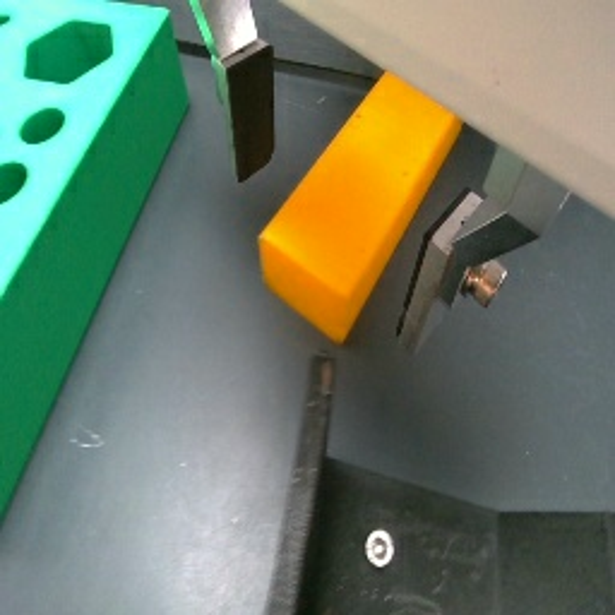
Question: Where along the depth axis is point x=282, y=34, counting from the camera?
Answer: Depth: 27.7 centimetres.

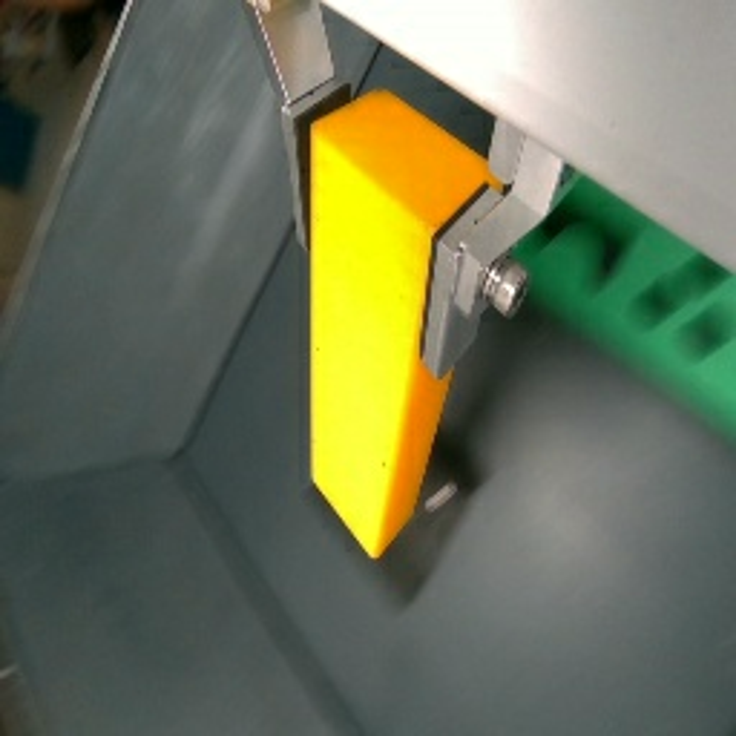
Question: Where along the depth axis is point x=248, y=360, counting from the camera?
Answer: Depth: 51.8 centimetres.

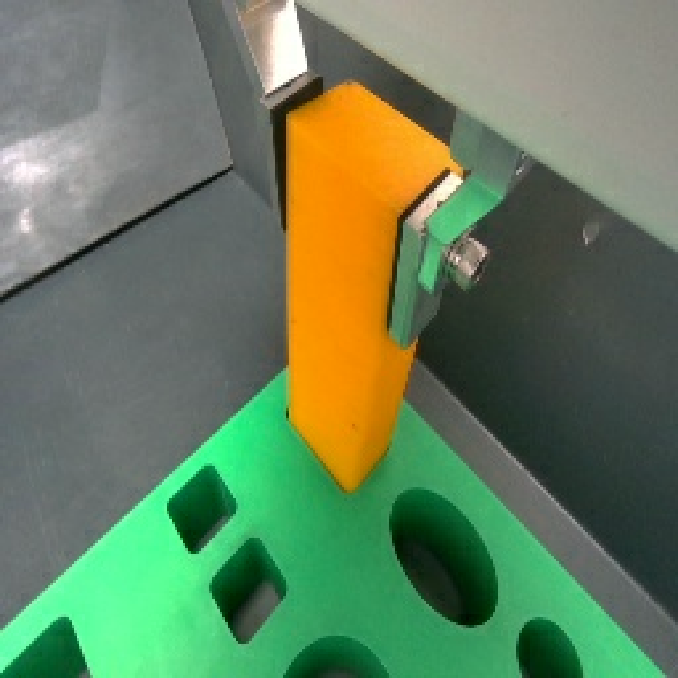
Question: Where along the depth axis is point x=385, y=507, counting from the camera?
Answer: Depth: 20.6 centimetres.

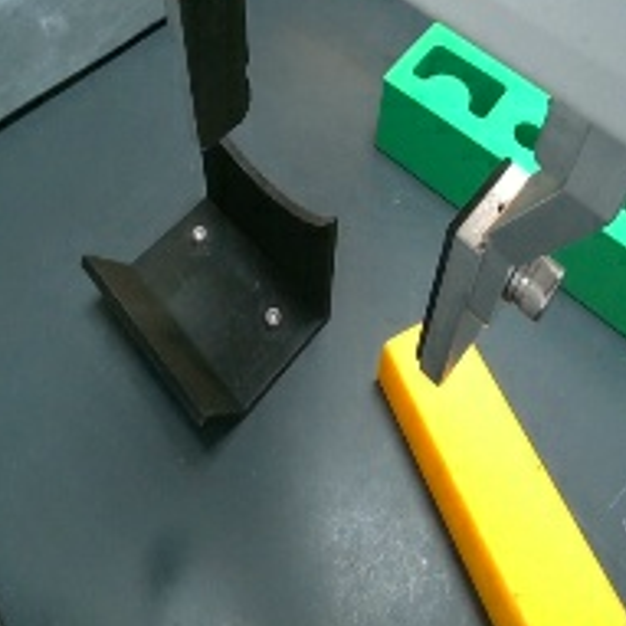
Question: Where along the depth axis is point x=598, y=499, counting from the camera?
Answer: Depth: 29.6 centimetres.

